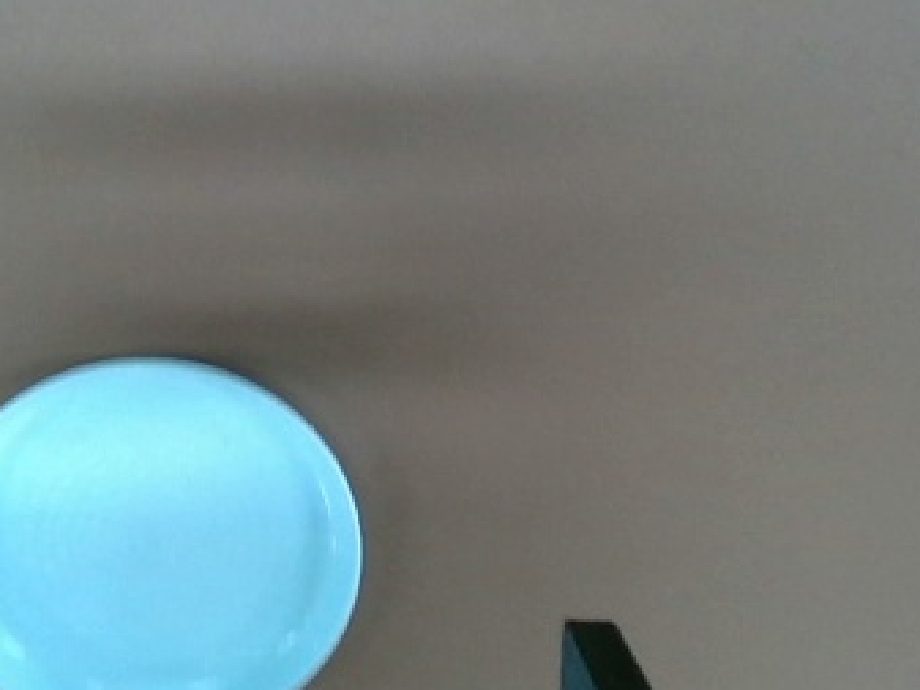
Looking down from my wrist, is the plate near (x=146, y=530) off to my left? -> yes
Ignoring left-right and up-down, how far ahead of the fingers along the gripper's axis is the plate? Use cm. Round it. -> 30 centimeters
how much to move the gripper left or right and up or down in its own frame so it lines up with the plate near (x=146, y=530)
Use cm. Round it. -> 7 centimeters left, 9 centimeters down
